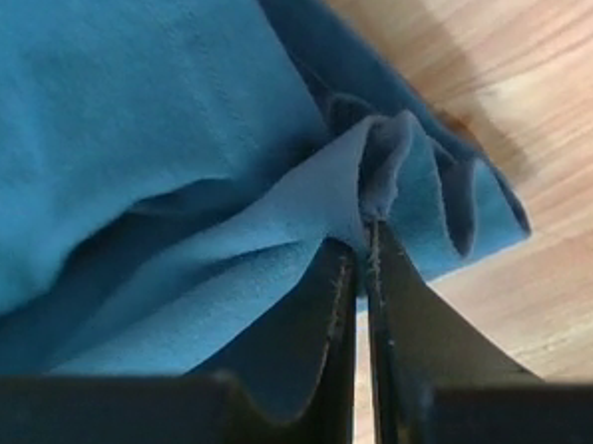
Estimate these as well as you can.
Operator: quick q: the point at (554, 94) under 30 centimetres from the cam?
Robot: Yes.
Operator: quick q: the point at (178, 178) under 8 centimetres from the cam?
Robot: No.
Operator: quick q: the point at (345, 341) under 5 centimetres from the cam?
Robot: No.
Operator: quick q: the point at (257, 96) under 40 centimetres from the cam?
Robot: Yes.
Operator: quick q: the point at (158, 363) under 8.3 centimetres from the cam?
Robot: No.
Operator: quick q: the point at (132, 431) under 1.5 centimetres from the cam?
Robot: No.
